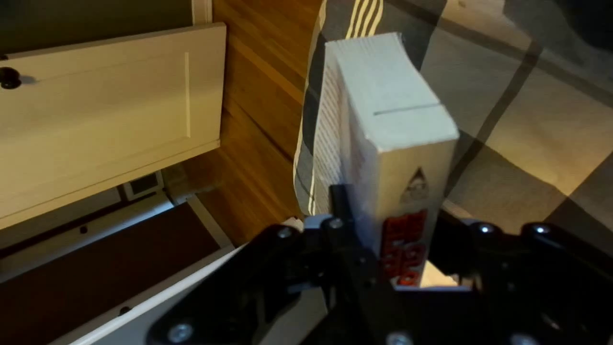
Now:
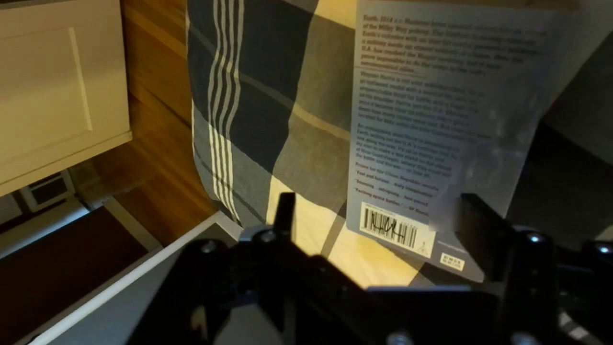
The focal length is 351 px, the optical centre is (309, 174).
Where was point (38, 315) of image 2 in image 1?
[126, 290]
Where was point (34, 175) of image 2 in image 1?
[141, 171]
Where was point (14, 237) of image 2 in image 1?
[113, 220]
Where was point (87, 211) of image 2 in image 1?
[172, 205]
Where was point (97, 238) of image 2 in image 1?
[179, 230]
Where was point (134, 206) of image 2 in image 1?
[213, 205]
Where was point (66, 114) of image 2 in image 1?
[172, 122]
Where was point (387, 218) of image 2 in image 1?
hidden
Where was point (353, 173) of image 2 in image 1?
hidden
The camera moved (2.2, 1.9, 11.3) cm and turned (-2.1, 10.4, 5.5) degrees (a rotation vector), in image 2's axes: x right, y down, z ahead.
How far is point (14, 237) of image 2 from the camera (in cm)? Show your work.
Match in image 1: (113, 220)
Lens distortion: small
Corrected for the turn = (113, 220) rotated by (2.1, -10.4, -5.5) degrees = (26, 236)
Disparity in x = 26 - 14 = 12 px
Pixels from centre = 26 - 309 = -283 px
Depth = (focal length * move right - pixels from centre * move ahead) / disparity = (351 * 2.2 - (-283) * 11.3) / 12 = (772.2 - (-3197.9)) / 12 = 3970.1 / 12 = 330.8 cm
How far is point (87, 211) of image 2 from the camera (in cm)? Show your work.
Match in image 1: (172, 205)
Lens distortion: small
Corrected for the turn = (172, 205) rotated by (2.1, -10.4, -5.5) degrees = (96, 212)
Disparity in x = 96 - 87 = 9 px, too small to triangulate
Depth by eye: about 358.6 cm
